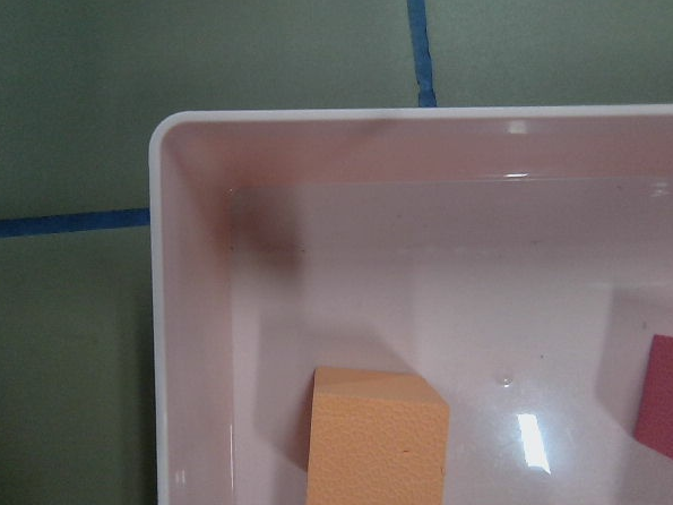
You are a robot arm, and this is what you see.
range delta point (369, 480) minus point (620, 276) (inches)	-2.7
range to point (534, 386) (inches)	11.7
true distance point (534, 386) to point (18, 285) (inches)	11.7
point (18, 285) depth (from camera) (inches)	11.6
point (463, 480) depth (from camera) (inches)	11.6
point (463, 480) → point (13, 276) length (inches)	11.0
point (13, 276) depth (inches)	11.6
